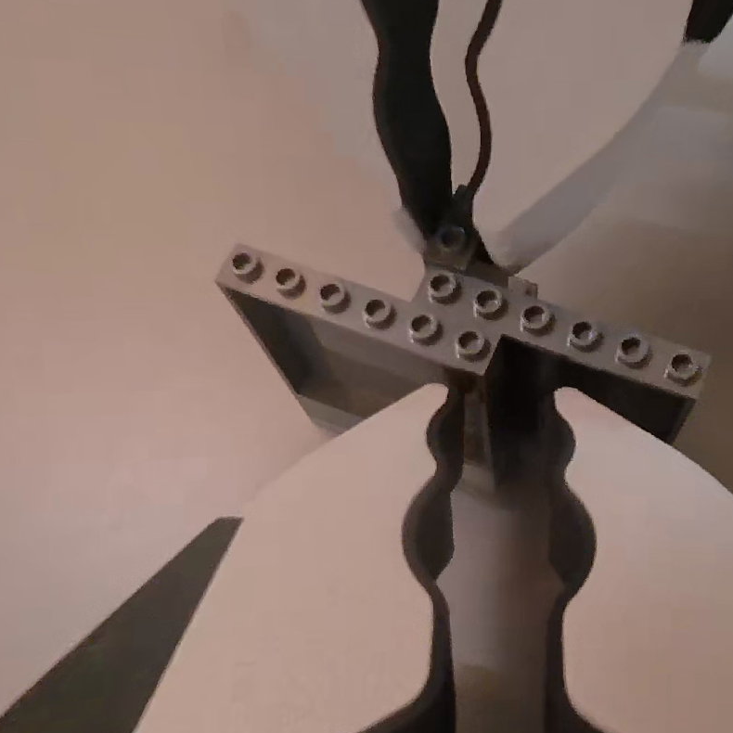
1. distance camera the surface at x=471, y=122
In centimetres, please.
21.3 cm
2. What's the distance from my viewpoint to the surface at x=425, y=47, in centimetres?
11.0 cm
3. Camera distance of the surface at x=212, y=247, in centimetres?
21.5 cm
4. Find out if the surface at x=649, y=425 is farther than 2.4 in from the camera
yep
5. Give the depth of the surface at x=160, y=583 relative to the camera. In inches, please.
3.4 in
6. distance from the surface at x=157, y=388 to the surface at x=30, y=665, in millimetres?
68 mm
